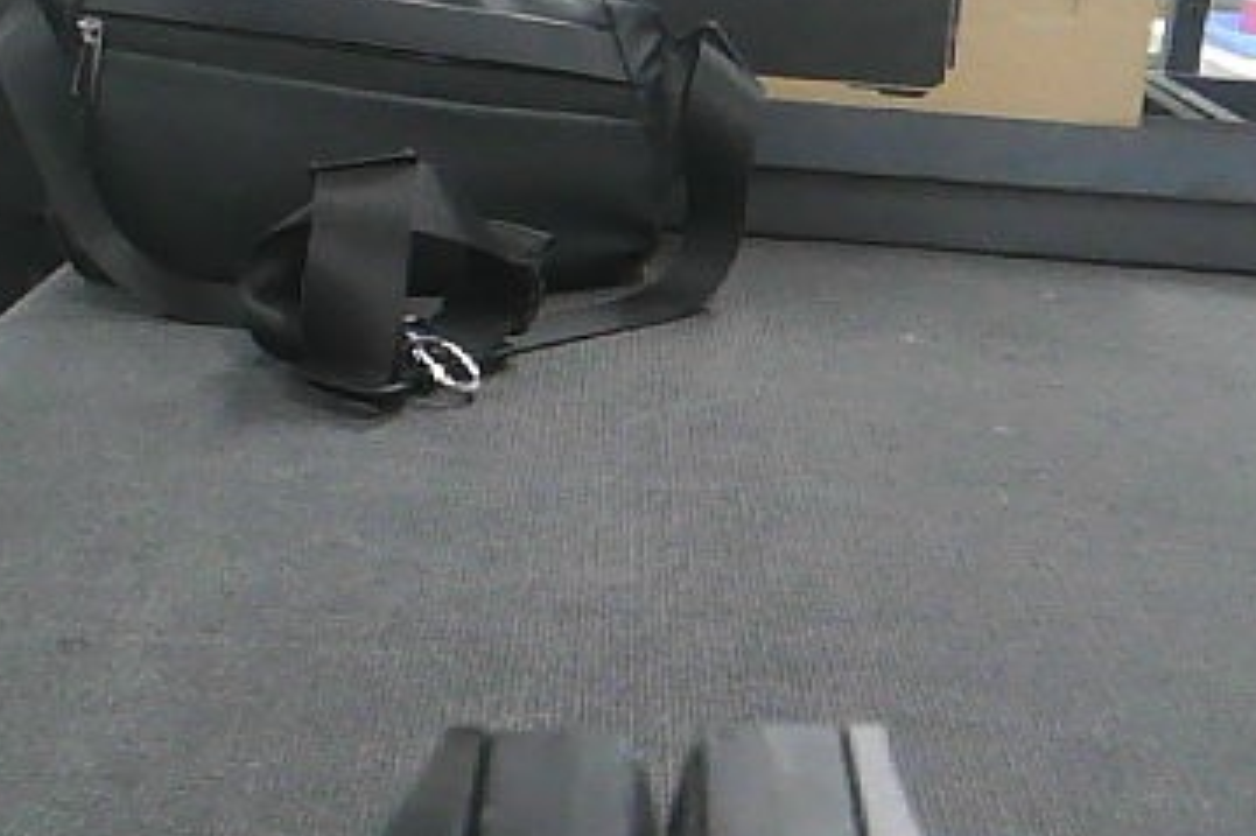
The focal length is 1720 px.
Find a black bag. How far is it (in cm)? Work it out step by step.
Position in the image: (295, 131)
Edges: (8, 102), (739, 229)
Size in the image = sqrt((739 - 8)^2 + (229 - 102)^2) = 742 px
True size ≈ 32.1 cm
Depth = focal length * true size / size in the image = 1720 * 32.1 / 742 = 74.4 cm
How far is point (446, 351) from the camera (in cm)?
66.3
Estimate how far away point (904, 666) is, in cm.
48.3
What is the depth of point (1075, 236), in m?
0.922
